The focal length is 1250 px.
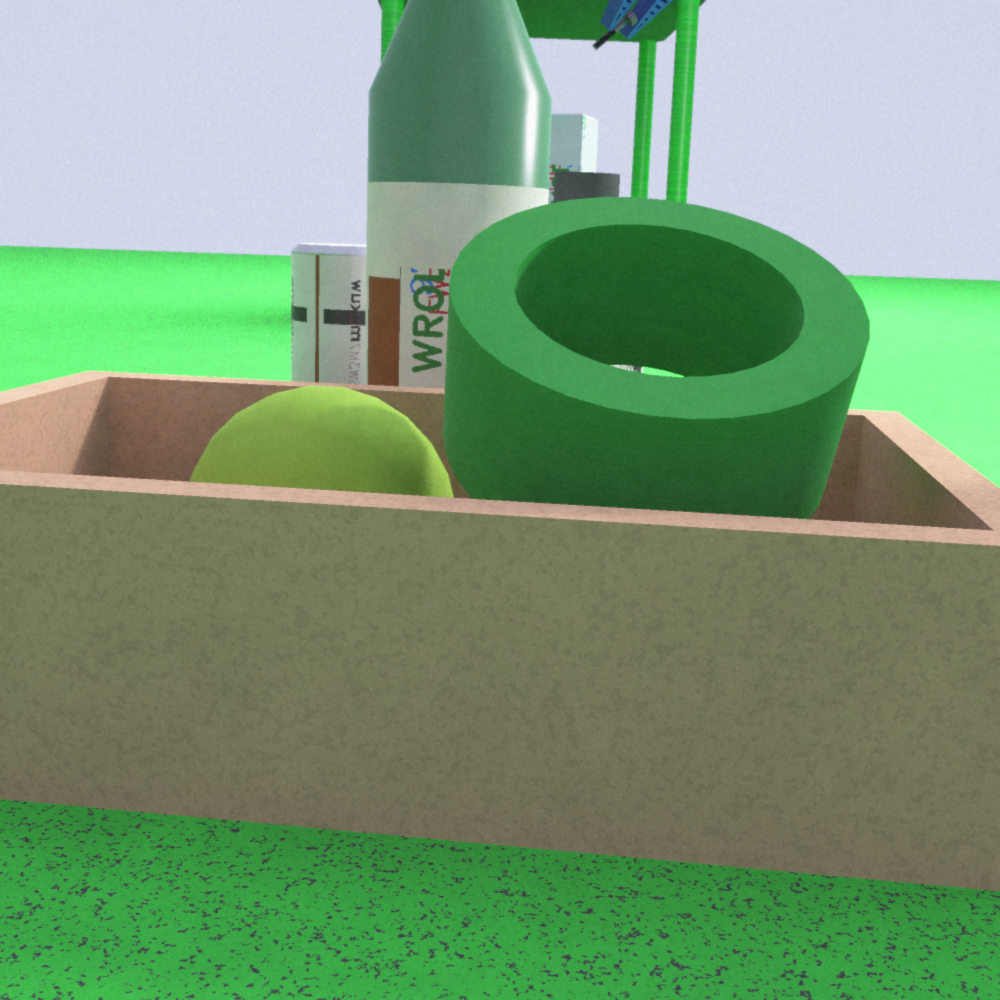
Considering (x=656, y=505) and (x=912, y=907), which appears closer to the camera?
(x=912, y=907)

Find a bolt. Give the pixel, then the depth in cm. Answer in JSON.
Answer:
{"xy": [619, 26], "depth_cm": 70.5}

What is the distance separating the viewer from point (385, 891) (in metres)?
0.256

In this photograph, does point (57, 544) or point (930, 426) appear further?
point (930, 426)

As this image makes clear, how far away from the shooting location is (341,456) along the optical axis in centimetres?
34.9

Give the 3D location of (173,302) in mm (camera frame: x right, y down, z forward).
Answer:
(-519, -314, 1985)

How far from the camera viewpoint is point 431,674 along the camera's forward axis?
0.271 metres

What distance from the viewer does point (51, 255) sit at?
3934 millimetres

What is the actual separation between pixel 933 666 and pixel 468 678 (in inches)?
3.81

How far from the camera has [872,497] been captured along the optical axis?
1.327 ft

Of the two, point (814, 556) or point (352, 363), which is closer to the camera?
point (814, 556)

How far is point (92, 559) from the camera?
275 mm

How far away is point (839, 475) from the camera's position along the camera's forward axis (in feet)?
1.429

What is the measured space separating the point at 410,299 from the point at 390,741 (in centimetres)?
26.3

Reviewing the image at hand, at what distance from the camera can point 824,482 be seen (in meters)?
0.333

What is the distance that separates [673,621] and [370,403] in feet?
0.464

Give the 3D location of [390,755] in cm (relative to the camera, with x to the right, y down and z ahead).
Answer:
(-2.4, 5.6, 27.6)

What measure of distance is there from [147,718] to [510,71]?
0.311 m
